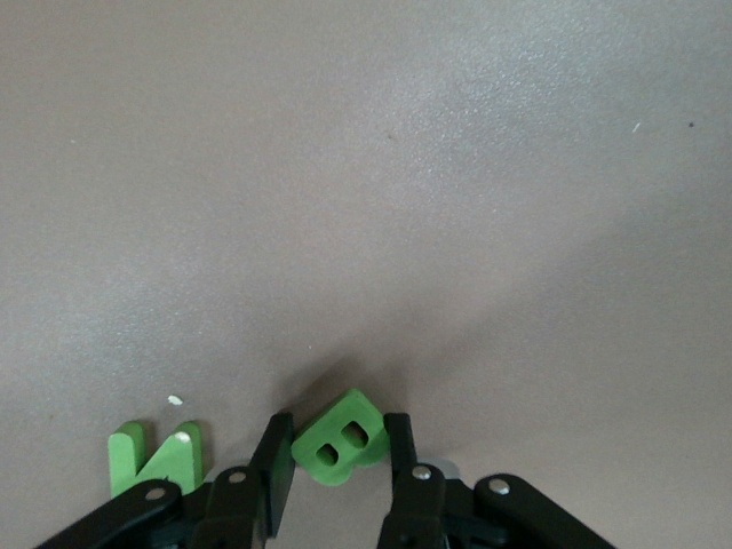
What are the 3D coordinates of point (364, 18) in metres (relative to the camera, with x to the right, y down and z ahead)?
(-0.001, -0.084, 0.144)

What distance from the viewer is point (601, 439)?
0.156 m

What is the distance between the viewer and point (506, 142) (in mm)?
147

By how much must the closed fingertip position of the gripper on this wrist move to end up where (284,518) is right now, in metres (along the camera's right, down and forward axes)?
(-0.020, 0.029, -0.003)

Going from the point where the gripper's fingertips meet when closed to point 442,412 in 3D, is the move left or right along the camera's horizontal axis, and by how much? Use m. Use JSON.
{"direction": "right", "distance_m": 0.037}

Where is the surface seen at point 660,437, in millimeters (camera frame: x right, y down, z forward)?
(104, 57, 156)

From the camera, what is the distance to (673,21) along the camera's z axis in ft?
0.467

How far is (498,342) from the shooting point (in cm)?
15.3

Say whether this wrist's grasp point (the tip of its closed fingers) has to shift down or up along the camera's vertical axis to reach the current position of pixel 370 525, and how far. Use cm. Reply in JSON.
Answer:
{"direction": "down", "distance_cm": 3.1}

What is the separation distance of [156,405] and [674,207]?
0.632 ft

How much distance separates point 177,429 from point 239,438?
21mm

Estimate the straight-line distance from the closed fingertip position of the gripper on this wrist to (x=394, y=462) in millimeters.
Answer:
43

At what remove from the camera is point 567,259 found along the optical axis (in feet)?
0.493

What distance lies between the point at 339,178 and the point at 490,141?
0.170ft

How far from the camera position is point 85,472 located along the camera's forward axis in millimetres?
161

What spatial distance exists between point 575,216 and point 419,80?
69 mm

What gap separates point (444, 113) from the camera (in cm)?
14.6

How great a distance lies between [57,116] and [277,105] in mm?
75

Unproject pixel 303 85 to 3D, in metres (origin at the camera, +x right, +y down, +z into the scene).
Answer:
(-0.022, -0.063, 0.146)

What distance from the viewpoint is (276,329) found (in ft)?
0.506

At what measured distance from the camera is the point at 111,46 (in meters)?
0.146

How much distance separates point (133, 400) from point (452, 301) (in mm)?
119
